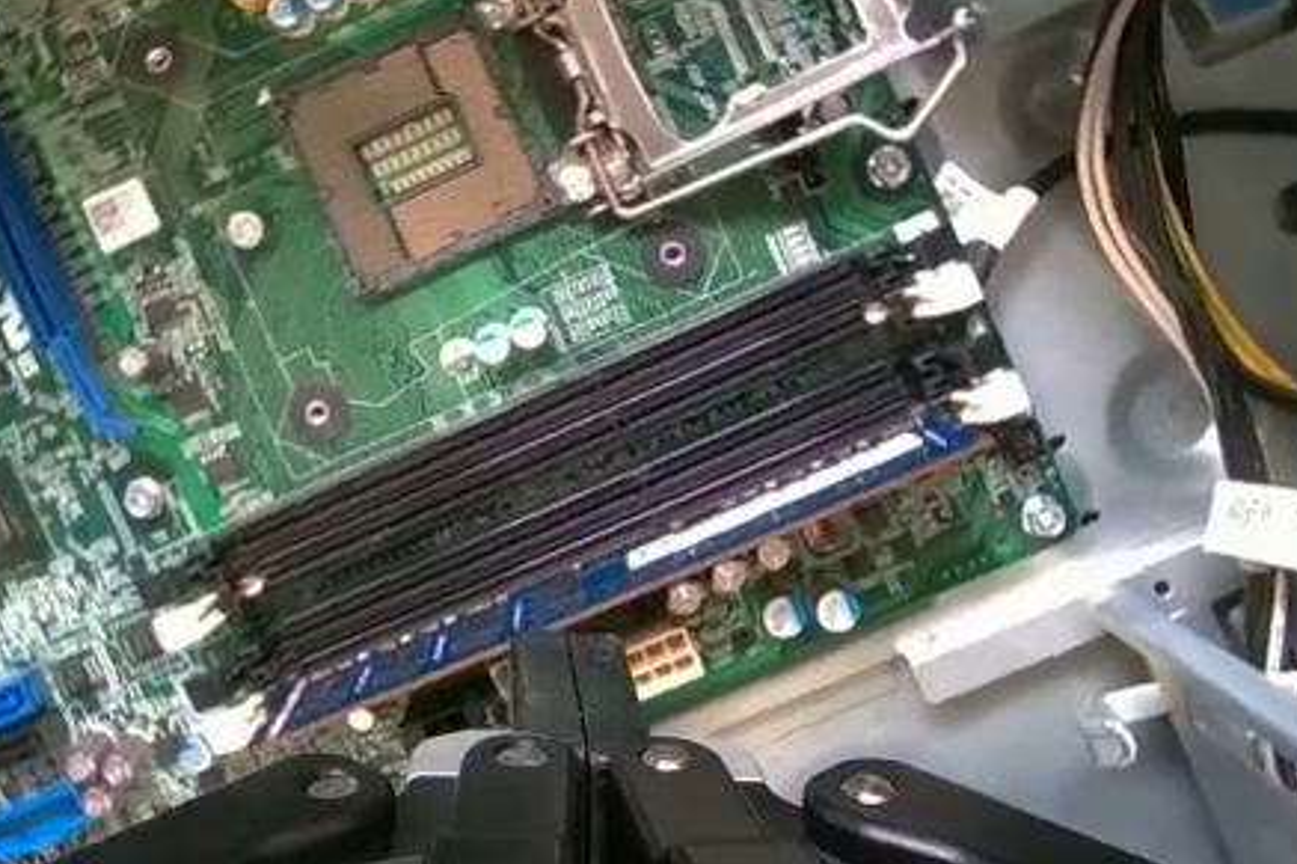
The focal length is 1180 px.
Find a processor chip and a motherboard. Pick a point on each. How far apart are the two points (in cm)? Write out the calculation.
Processor chip: pixel (408, 141), depth ~ 22.6 cm
Motherboard: pixel (295, 221), depth ~ 22.9 cm
Offset across the image ~ 2.7 cm
Depth offset = 22.9 - 22.6 = 0.3 cm
Straight-line distance = sqrt(offset across the image**2 + depth offset**2) = sqrt(2.7**2 + 0.3**2) = 2.7 cm
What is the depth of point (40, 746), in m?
0.234
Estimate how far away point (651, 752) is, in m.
0.120
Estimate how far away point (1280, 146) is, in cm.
22.5
